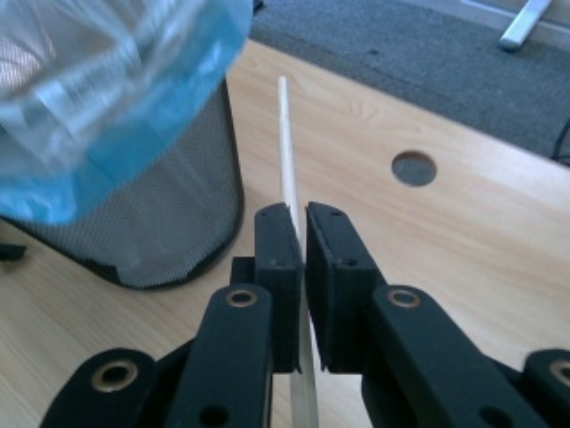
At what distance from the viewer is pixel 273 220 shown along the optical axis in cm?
10.9

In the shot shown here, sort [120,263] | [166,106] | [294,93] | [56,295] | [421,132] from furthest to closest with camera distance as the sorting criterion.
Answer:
[294,93], [421,132], [56,295], [120,263], [166,106]

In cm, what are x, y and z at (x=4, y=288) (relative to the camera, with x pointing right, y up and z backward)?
(-30.7, -8.1, -40.4)

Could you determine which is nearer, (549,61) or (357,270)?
(357,270)

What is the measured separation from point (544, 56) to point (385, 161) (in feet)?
4.36

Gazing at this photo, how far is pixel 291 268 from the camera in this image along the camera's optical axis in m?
0.08

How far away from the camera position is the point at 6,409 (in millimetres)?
345

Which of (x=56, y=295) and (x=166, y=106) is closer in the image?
(x=166, y=106)

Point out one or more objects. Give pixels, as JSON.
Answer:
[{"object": "thin pale wooden stick", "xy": [287, 148]}]

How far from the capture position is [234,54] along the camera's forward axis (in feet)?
0.65

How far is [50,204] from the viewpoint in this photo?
171 millimetres

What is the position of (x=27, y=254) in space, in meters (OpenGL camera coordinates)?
(-0.293, -0.046, -0.422)

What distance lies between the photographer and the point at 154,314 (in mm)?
383

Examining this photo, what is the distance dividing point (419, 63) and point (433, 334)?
61.05 inches

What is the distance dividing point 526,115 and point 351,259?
4.791 feet

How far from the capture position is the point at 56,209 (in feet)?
0.56

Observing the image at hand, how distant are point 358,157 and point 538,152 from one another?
102.2 centimetres

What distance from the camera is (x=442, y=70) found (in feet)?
4.61
